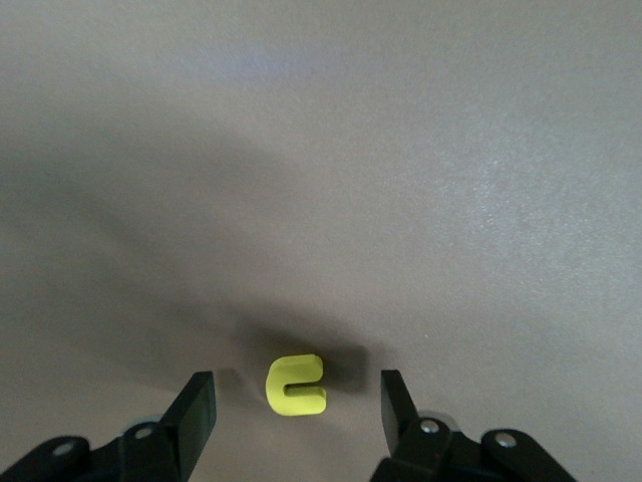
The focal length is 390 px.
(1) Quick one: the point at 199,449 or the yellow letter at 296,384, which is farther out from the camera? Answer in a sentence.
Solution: Of the yellow letter at 296,384 and the point at 199,449, the one sitting further away is the yellow letter at 296,384.
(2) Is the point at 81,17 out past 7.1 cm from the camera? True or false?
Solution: true
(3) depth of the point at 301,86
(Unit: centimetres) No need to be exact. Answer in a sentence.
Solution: The point at 301,86 appears at a camera distance of 15 cm.
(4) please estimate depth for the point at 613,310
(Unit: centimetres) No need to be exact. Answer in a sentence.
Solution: From where the picture was taken, the point at 613,310 is about 16 cm away.
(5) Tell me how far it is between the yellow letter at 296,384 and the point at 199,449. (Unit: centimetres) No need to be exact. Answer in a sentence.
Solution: In the real scene, the yellow letter at 296,384 and the point at 199,449 are separated by 5 cm, point to point.
